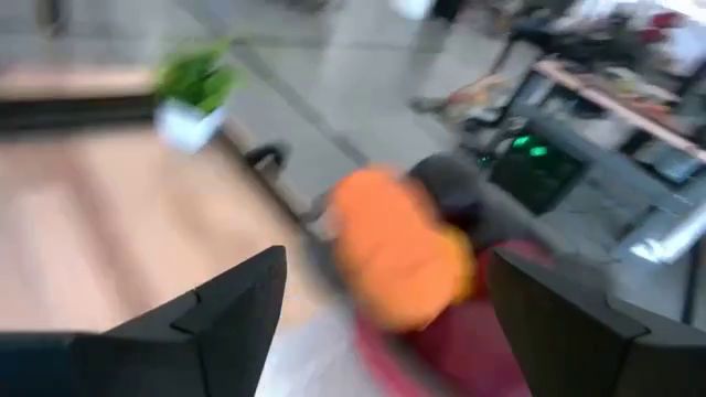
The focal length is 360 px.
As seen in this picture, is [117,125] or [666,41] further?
[666,41]

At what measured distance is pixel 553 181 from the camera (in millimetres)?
2397

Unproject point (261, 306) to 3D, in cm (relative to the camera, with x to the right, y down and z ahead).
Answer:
(-2.2, 2.5, 8.6)

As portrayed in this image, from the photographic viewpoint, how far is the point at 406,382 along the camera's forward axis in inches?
8.87

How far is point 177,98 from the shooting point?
0.49m

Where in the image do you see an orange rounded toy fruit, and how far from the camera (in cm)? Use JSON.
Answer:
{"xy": [399, 259], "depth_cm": 20.5}

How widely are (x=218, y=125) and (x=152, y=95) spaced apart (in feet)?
0.41

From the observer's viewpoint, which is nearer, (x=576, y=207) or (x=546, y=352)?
(x=546, y=352)

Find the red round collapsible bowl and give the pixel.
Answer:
(463, 353)

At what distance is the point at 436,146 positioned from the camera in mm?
2670

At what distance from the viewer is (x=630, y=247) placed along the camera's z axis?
90.50 inches

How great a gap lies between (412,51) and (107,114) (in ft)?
13.71

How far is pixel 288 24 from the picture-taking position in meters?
3.44

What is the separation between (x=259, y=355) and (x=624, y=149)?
2.82m

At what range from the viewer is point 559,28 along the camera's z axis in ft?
7.98

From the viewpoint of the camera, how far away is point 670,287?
2233mm

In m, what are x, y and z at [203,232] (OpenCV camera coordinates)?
(-0.191, 0.037, 0.452)

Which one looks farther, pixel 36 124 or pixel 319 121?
pixel 319 121

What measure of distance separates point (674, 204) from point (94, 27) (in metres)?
3.70
